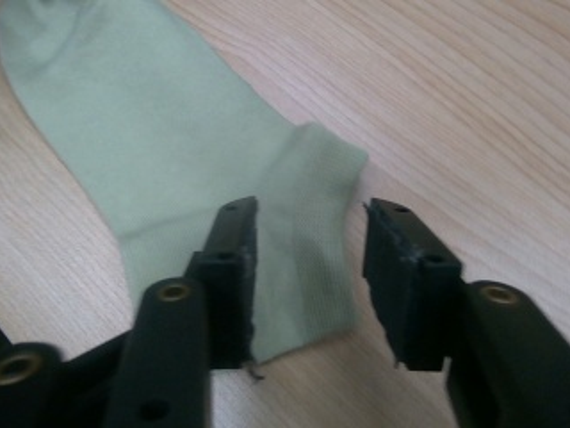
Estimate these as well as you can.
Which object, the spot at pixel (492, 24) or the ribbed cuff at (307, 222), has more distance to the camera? The spot at pixel (492, 24) is more distant.
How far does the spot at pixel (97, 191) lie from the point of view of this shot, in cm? 14.4 cm.
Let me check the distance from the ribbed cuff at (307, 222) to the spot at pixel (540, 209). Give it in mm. Around 87 mm.
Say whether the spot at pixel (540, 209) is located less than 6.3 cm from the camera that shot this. Nope
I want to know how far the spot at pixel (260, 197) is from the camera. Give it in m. I'd estimate 0.144 m.
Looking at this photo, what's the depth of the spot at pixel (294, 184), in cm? I'd say 14.4 cm.
